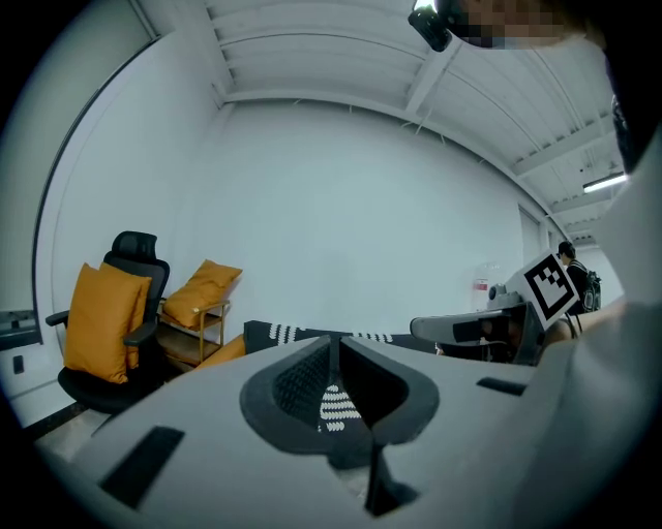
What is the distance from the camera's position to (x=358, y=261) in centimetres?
112.0

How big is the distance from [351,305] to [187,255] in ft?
4.414

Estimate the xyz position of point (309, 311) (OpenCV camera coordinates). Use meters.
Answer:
(-0.164, 0.342, 1.061)

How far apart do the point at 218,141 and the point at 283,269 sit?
1.438 m

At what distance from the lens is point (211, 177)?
1.049 m

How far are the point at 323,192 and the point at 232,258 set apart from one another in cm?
84.4

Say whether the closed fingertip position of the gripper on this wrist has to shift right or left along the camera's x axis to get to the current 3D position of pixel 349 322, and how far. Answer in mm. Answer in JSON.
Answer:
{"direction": "right", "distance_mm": 107}

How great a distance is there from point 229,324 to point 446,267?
1819mm

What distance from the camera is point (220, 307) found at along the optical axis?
934 mm

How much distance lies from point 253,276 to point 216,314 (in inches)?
15.29

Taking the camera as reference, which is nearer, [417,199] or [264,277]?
[264,277]

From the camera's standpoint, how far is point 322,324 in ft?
3.479

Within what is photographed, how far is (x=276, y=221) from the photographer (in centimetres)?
108.6

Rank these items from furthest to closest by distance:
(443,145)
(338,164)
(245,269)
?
(443,145), (338,164), (245,269)

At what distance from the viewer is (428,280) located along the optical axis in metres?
1.162

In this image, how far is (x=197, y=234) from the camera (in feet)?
3.303

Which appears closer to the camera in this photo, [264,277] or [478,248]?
[264,277]

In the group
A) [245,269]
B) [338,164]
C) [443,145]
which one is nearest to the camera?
[245,269]

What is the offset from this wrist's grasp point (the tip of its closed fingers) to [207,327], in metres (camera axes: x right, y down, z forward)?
(-0.746, 0.325, 0.625)

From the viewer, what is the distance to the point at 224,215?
104.5 centimetres

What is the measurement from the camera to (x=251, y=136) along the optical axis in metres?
1.112

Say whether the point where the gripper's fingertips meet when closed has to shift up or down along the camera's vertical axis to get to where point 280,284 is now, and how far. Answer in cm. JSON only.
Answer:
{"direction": "down", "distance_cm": 10.0}

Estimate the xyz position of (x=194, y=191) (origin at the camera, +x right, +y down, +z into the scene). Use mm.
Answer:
(-1198, -620, 1023)

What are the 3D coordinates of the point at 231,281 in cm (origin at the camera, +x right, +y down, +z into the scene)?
(-65.6, 12.1, 90.0)

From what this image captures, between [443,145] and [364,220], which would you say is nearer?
[364,220]

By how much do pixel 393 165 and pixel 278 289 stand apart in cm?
141.1

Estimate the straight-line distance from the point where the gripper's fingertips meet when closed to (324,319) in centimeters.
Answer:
101.9
